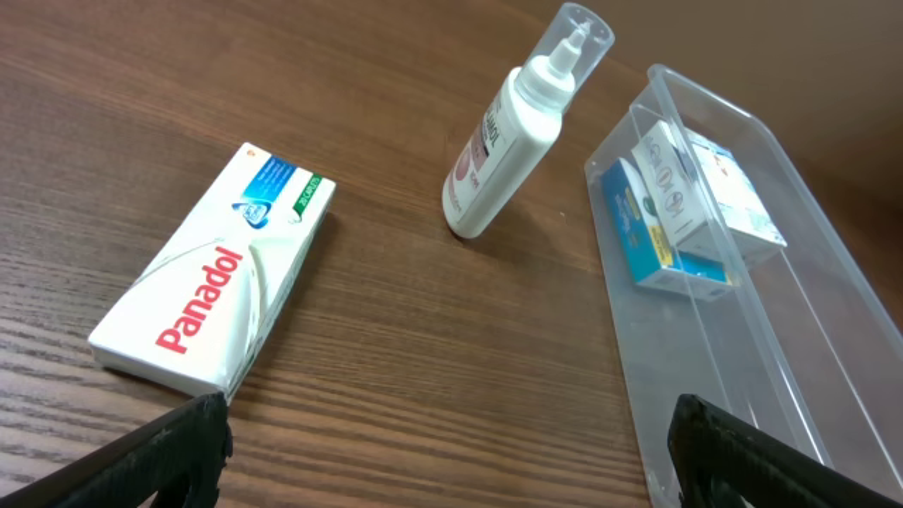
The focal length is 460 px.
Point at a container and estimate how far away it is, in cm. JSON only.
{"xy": [731, 354], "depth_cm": 22.3}
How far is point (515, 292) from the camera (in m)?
0.294
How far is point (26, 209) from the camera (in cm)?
19.7
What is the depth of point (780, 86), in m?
0.622
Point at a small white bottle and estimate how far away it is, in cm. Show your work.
Position in the image: (515, 134)
Opposite edges: (492, 104), (554, 141)
Size in the image = sqrt((554 - 492)^2 + (141 - 104)^2) = 72 px
Real size ≈ 3.9 cm
Depth = focal length * real size / size in the image = 460 * 3.9 / 72 = 24.9 cm
